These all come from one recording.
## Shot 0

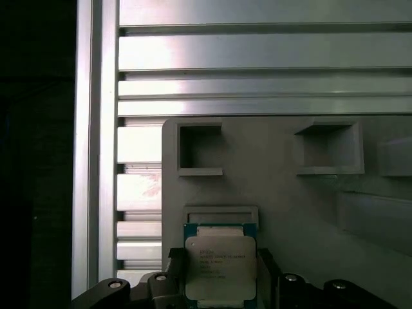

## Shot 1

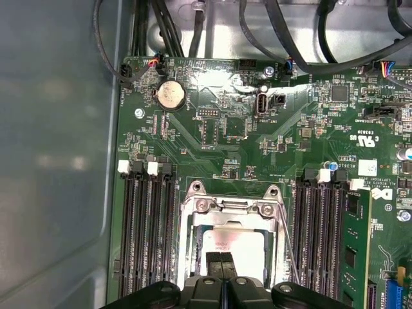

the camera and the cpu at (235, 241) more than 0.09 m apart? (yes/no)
yes

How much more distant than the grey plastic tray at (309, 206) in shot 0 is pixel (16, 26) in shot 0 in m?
From the viewpoint, pixel (16, 26) in shot 0 is farther than the grey plastic tray at (309, 206) in shot 0 by approximately 0.872 m.

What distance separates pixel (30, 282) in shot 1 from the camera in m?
In camera coordinates, pixel (30, 282) in shot 1 has a depth of 0.114 m.

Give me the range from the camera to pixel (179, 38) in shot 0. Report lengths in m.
The camera is separated from pixel (179, 38) in shot 0 by 0.223 m.

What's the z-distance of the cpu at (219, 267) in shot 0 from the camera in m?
The z-distance from the camera to the cpu at (219, 267) in shot 0 is 0.153 m.

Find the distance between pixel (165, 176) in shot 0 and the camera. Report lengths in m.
In camera coordinates, pixel (165, 176) in shot 0 has a depth of 0.211 m.

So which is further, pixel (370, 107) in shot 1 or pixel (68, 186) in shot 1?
Of pixel (370, 107) in shot 1 and pixel (68, 186) in shot 1, the camera is farther from pixel (370, 107) in shot 1.

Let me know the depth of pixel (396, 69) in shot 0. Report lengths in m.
Relative to the camera, pixel (396, 69) in shot 0 sits at a depth of 0.218 m.

